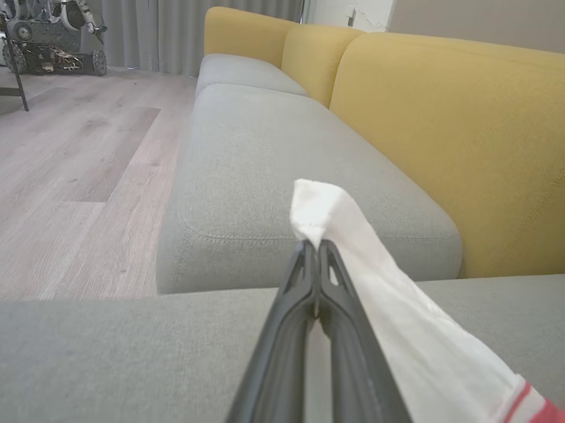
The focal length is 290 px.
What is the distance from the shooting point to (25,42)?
89.49 inches

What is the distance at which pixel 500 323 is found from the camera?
0.284m

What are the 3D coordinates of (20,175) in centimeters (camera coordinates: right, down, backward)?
(-94.2, -12.8, -110.8)

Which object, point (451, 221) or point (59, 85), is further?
point (59, 85)

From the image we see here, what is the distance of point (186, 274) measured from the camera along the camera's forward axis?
0.430m

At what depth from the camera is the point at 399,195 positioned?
1.897 feet

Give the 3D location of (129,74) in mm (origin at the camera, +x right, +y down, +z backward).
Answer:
(-1403, -1265, -2830)

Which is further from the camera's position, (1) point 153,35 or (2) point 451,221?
(1) point 153,35

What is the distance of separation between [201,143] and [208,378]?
0.561m

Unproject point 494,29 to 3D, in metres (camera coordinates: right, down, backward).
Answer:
(0.693, -0.602, -0.872)

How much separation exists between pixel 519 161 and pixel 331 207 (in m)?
0.557

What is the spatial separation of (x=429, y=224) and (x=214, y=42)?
2.482m

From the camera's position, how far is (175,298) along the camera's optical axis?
29.6 cm

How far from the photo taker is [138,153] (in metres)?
1.410

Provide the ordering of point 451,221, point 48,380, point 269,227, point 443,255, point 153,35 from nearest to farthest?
point 48,380, point 269,227, point 443,255, point 451,221, point 153,35

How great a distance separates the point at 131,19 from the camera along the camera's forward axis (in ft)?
9.479

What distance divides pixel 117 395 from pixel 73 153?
4.637 ft

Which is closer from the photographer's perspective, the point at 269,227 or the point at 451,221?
the point at 269,227

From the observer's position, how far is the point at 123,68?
306.3 centimetres

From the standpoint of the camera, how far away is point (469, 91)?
60.8cm

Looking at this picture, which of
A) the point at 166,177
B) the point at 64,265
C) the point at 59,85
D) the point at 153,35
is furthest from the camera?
the point at 153,35

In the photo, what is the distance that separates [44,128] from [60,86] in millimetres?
904

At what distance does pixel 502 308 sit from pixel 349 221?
1.032 ft
